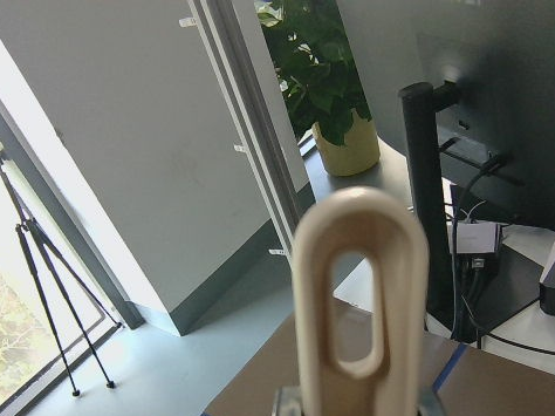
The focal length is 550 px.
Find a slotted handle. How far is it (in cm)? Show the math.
Position in the image: (358, 403)
Edge pixels: (300, 374), (417, 374)
Span in the image = 417 - 300 = 117 px
Real span ≈ 2.8 cm
Depth = focal length · real span / span in the image = 550 · 2.8 / 117 = 13.2 cm
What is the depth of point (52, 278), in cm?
190.3
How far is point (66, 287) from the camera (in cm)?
197.2
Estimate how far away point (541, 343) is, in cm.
70.9
